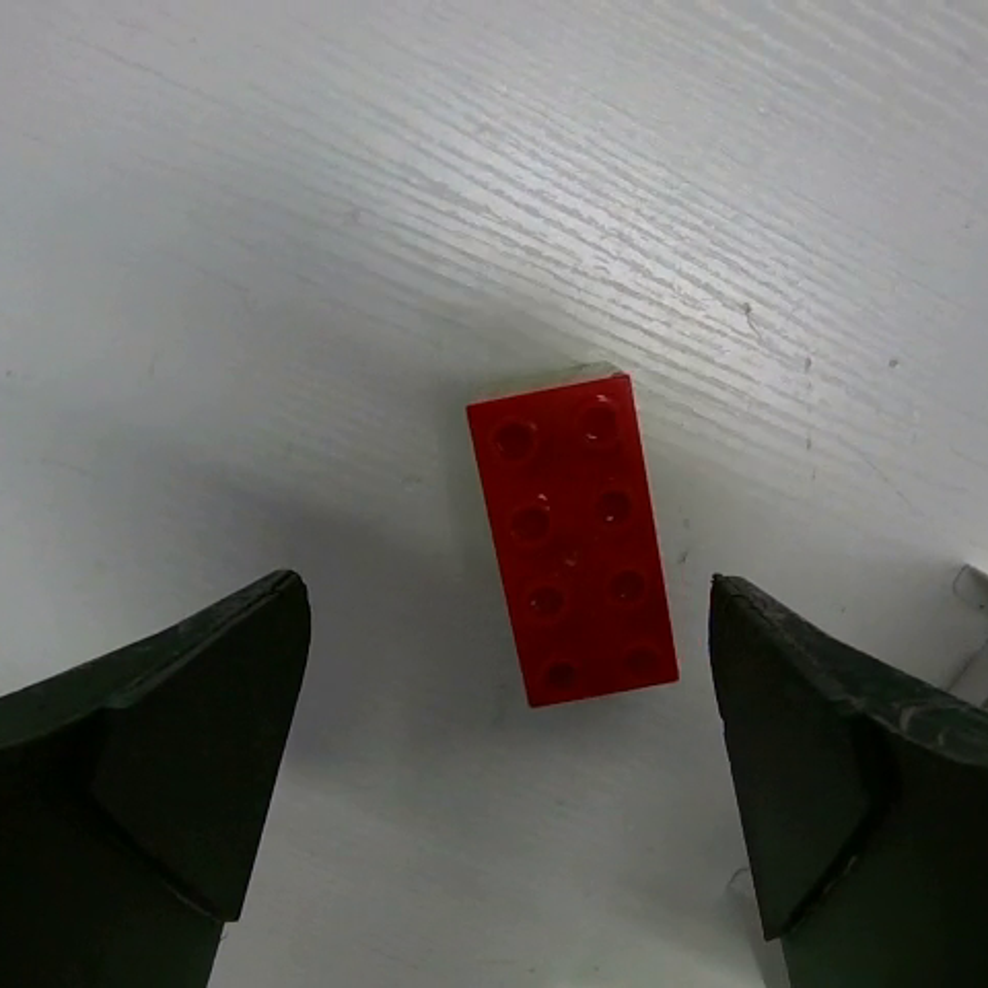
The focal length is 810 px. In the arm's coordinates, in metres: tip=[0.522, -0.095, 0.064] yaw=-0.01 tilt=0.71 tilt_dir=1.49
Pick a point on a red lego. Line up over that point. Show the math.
Red lego: pixel (569, 542)
Where the gripper would land: (504, 579)
Error right in the image ≈ 0.013 m
Error up in the image ≈ 0.007 m
Image right, in the arm's axes = (cos(yaw), sin(yaw)) = (cos(-0.01), sin(-0.01)) = (1.000, -0.010)
Image up, in the arm's axes = (-sin(yaw), cos(yaw)) = (0.010, 1.000)
Move = error right × image right + error up × image up = 0.013 × (1.000, -0.010) + 0.007 × (0.010, 1.000) = (0.013, 0.007) m
Goal = tip + move = (0.522, -0.095) + (0.013, 0.007) = (0.535, -0.088) m
Distance to move = √(0.013² + 0.007²) = 0.015 m
Lined up before the move (within 0.02 m)? 0.015 < 0.02, so yes
